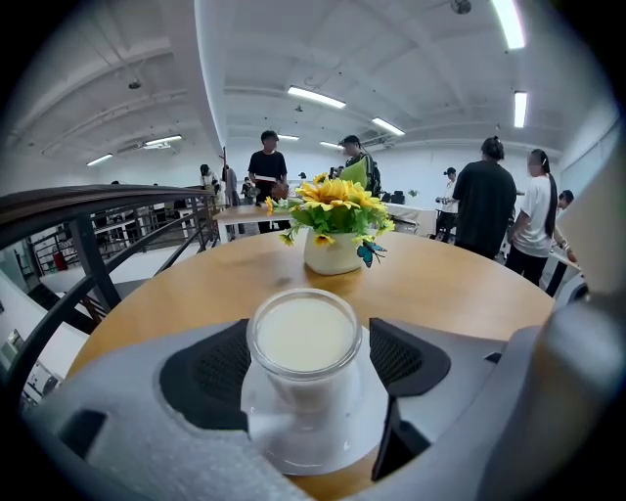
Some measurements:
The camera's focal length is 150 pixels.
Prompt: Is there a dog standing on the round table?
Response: No, there is no dog on the table.

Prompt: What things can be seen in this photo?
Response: In view are a glass holding a pale liquid, a pot of yellow flowers, a wooden table, a dark railing, several people, ceiling lights and parts of a gripper.

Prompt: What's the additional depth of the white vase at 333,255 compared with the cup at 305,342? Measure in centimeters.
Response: 19 centimetres

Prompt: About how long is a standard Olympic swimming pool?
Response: 50 metres

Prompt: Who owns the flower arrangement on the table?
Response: The photo can't show who owns the flower arrangement.

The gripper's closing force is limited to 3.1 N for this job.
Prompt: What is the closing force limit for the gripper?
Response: The closing force limit is 3.1 N.

